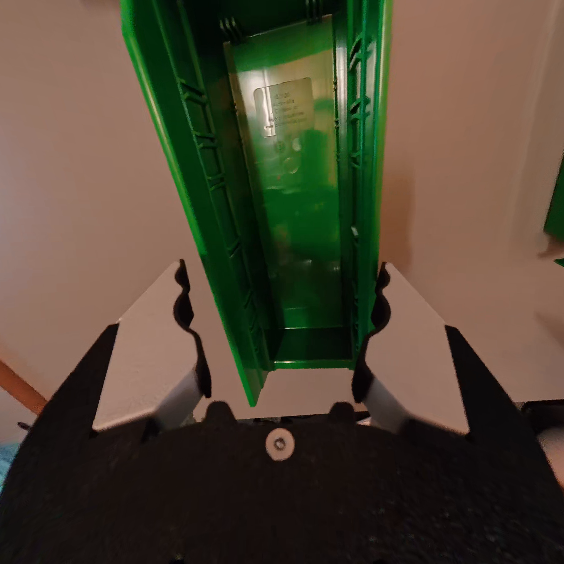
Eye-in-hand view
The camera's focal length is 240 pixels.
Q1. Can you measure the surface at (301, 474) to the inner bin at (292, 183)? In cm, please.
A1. 18

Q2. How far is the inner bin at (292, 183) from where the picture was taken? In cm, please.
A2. 18

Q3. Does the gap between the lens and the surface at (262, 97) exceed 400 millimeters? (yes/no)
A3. No

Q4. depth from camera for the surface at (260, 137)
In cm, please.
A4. 17

